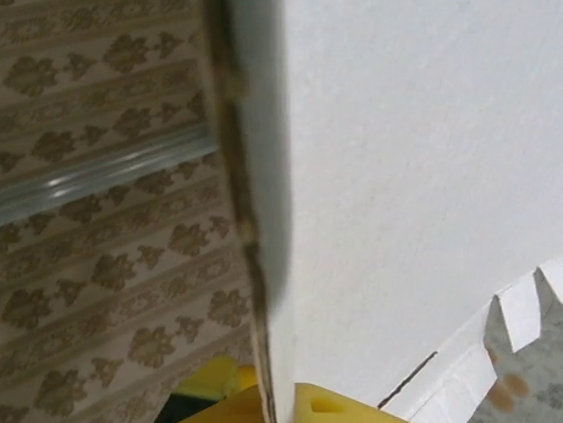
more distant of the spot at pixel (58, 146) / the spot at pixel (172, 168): The spot at pixel (172, 168)
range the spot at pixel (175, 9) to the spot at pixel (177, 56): 8.6 centimetres
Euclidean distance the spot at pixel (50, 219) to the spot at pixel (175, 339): 29.7 centimetres
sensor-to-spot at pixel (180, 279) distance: 78.3 centimetres
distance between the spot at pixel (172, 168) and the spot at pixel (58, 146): 20.6 centimetres
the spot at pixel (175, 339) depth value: 72.7 centimetres
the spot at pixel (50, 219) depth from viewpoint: 79.6 centimetres
